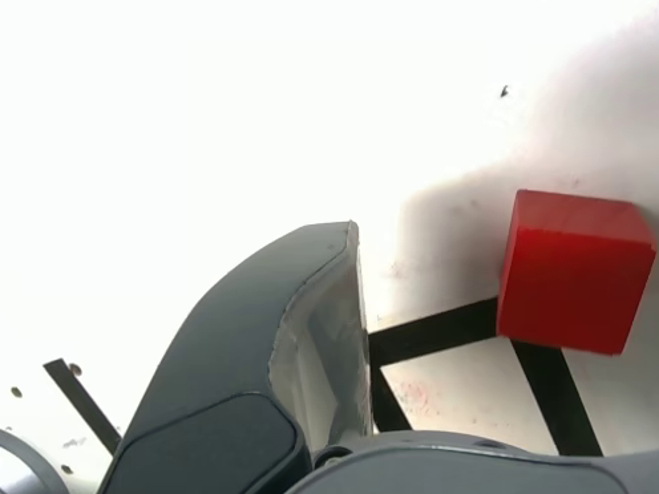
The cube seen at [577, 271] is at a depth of 0.15 m.
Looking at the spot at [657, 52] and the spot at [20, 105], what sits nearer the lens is the spot at [657, 52].
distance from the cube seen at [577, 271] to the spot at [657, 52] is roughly 0.07 m
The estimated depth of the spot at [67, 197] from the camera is 0.26 m.
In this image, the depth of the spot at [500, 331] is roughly 0.17 m.
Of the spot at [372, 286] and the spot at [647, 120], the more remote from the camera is the spot at [372, 286].
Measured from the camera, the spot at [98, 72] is 0.23 m away.
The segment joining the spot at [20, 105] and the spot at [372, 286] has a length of 0.19 m.
